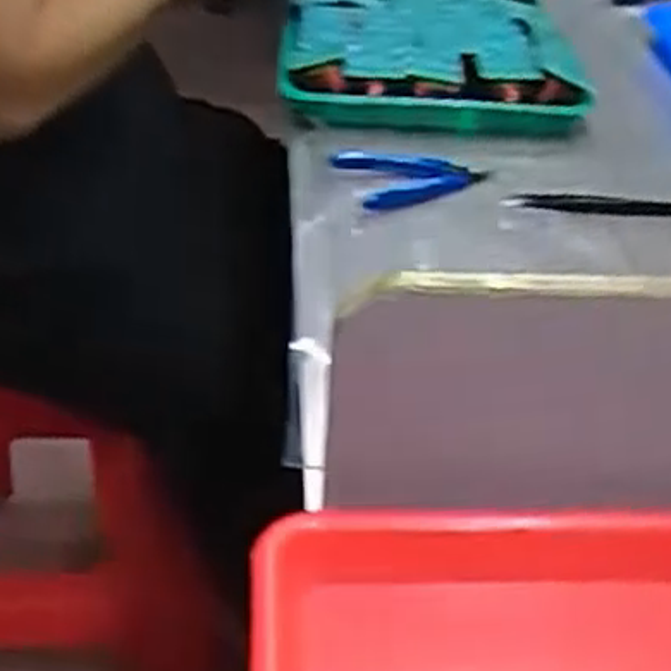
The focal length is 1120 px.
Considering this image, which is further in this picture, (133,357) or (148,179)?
(133,357)

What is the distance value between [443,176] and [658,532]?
387 millimetres

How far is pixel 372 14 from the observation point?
3.272 feet

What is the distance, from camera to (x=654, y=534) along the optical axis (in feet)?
1.52

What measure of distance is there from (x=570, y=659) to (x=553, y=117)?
0.54 meters

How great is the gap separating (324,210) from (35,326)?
15.62 inches

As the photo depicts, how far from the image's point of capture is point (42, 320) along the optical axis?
1.03 metres

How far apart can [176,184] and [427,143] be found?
0.19 m

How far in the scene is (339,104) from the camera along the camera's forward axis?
0.87 meters

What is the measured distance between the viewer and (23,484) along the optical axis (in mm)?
1506

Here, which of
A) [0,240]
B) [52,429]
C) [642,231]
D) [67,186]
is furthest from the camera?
[52,429]

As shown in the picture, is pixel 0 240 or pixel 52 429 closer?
pixel 0 240

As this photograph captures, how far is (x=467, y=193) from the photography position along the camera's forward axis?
0.79 metres

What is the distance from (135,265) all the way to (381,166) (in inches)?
9.79

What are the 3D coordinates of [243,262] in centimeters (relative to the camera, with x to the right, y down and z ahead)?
(-7.0, -5.5, 88.0)

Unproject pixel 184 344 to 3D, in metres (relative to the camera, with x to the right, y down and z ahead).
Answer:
(-0.132, 0.009, 1.001)

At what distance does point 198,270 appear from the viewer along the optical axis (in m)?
0.92

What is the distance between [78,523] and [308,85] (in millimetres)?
855

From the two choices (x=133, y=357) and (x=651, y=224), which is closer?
(x=651, y=224)

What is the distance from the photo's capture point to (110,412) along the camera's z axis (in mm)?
1097

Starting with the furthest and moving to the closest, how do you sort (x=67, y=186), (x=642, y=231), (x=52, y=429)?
(x=52, y=429)
(x=67, y=186)
(x=642, y=231)

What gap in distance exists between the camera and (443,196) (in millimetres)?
776

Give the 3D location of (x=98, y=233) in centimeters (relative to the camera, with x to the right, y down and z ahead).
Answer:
(-18.9, -8.0, 92.3)
